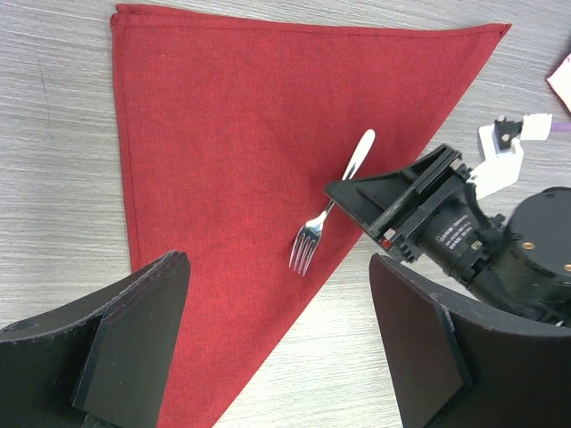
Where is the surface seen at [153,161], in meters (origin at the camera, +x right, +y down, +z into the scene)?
(-0.131, -0.054, 0.347)

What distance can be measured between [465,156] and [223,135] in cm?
32.4

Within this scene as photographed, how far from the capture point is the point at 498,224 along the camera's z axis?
0.910 feet

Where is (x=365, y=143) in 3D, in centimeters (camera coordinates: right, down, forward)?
(9.4, -8.7, 41.7)

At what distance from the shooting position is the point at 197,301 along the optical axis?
0.363m

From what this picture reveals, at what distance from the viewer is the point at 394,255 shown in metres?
0.316

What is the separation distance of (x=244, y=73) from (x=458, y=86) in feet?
0.922

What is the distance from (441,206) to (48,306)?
36.2 centimetres

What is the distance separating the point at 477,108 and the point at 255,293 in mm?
385

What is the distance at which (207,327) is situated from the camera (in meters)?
0.367

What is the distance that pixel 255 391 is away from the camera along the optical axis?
0.386 meters

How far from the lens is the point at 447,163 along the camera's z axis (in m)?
0.288

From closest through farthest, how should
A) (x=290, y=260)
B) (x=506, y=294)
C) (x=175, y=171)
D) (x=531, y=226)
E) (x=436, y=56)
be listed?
(x=531, y=226), (x=506, y=294), (x=175, y=171), (x=290, y=260), (x=436, y=56)

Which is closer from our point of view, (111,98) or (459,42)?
(111,98)

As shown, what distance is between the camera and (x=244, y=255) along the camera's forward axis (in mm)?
376

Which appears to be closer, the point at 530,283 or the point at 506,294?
the point at 530,283

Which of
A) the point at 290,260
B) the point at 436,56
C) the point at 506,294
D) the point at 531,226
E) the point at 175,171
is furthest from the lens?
the point at 436,56

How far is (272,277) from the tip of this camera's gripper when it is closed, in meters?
0.242

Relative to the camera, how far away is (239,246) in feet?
1.229

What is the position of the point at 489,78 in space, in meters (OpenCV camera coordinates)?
(0.280, -0.190, 0.478)

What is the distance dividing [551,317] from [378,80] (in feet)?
1.007

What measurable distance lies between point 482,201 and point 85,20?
1.676 ft

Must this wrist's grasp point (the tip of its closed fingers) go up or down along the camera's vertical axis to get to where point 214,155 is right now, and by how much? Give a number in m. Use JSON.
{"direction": "up", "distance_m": 0.081}

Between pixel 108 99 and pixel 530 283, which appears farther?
pixel 108 99

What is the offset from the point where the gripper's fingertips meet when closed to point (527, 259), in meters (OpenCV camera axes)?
(0.144, 0.008, 0.053)

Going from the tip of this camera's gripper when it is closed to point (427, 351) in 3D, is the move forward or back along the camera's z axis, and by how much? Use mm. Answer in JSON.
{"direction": "back", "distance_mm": 59}

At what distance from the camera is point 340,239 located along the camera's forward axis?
1.342 ft
